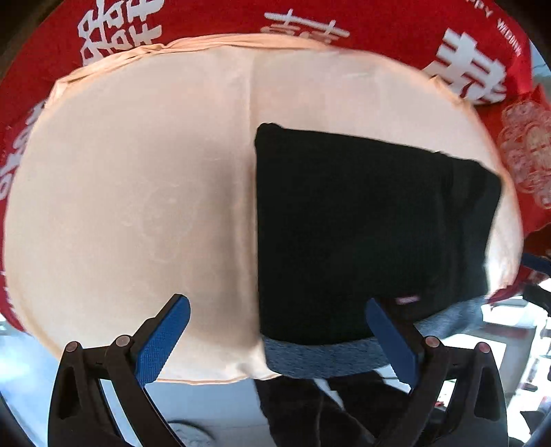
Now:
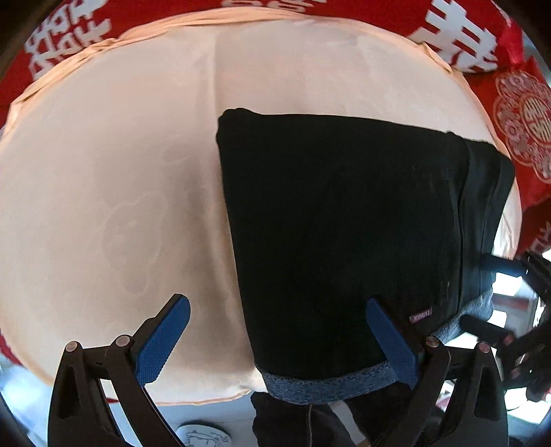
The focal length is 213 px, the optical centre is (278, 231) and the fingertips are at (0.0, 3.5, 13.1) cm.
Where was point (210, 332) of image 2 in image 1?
[223, 305]
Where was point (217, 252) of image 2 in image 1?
[239, 236]
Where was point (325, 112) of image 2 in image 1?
[340, 131]
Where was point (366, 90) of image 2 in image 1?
[376, 116]
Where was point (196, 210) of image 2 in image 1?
[227, 199]
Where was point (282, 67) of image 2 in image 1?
[308, 91]
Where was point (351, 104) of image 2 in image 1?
[362, 126]
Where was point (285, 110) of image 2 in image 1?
[307, 127]
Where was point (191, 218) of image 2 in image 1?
[223, 204]
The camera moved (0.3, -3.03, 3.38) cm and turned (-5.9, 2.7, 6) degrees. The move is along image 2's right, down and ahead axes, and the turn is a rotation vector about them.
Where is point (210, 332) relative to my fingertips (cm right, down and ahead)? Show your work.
In image 1: (223, 305)
Lens distortion: too large to triangulate
Depth by eye ~ 15.9 cm
Right of the camera ~ -5.7 cm
Down from the camera ~ 8.5 cm
From the fingertips = (right, down, depth) - fingertips = (-5.7, 8.5, 15.9) - (0.0, 3.5, 13.1) = (-5.7, 5.0, 2.8) cm
Between the fingers? no
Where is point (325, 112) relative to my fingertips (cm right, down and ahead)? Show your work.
In image 1: (340, 131)
Lens distortion: too large to triangulate
Depth by eye ~ 19.1 cm
Right of the camera ~ 4.9 cm
Down from the camera ~ -12.3 cm
From the fingertips = (right, down, depth) - fingertips = (4.9, -12.3, 19.1) - (0.0, 3.5, 13.1) = (4.9, -15.8, 6.0) cm
Between the fingers? no
